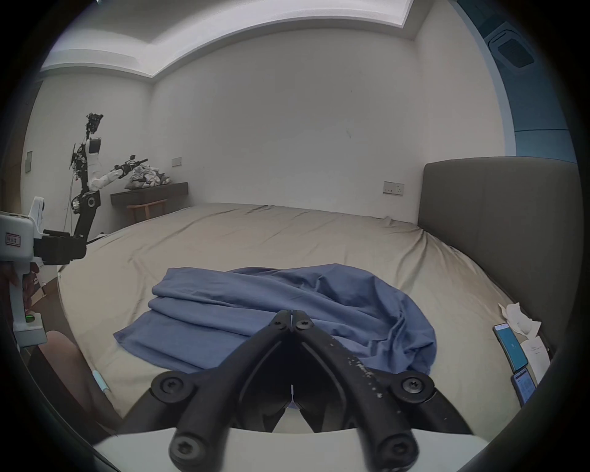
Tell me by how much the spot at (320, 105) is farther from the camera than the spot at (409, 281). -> 0.69 m
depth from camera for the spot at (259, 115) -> 1.25 m
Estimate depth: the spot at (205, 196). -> 1.62 m
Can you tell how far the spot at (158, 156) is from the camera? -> 1.61 m
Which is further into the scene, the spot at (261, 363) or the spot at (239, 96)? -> the spot at (239, 96)
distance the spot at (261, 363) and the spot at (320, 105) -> 1.55 m
